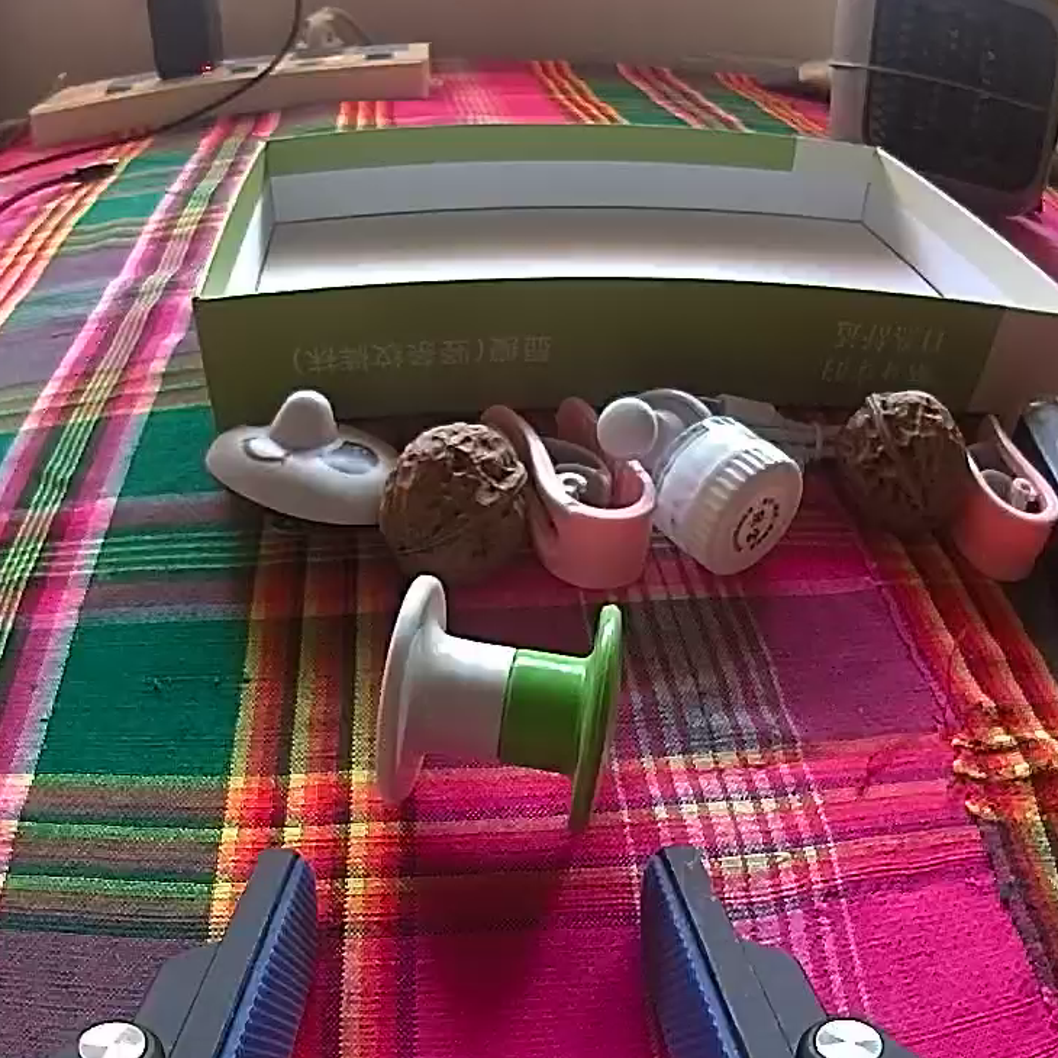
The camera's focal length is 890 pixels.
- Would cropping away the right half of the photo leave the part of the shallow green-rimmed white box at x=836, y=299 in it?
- no
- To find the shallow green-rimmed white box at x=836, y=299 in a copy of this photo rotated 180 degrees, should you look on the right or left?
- left
